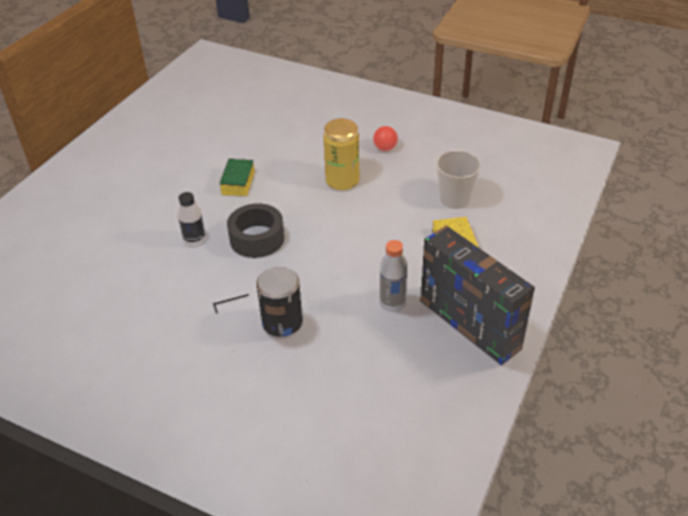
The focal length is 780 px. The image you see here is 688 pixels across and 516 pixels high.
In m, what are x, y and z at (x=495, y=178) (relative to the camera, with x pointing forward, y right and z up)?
(1.693, 0.330, 0.172)

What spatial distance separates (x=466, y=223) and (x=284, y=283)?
0.421 m

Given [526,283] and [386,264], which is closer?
[526,283]

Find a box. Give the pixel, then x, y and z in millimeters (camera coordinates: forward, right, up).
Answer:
[475, 294], at (1288, 217, -60)

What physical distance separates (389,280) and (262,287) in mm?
222

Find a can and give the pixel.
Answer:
(279, 302)

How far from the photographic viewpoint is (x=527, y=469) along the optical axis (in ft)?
6.179

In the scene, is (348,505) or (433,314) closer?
(348,505)

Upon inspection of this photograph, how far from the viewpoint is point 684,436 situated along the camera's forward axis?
1.937m

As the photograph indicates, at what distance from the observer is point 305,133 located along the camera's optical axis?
1829 mm

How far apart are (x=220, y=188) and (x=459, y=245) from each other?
0.583 meters

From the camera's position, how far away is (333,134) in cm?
158.0

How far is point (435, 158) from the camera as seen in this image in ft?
5.737

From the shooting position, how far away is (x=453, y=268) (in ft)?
4.270

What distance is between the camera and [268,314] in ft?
4.413

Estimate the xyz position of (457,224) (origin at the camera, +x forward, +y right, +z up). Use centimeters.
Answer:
(154.4, 22.6, 6.6)

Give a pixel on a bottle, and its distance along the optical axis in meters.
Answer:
(393, 278), 1.361 meters

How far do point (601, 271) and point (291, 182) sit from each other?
112.6 cm

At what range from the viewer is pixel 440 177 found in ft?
5.184

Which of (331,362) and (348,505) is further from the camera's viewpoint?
(331,362)
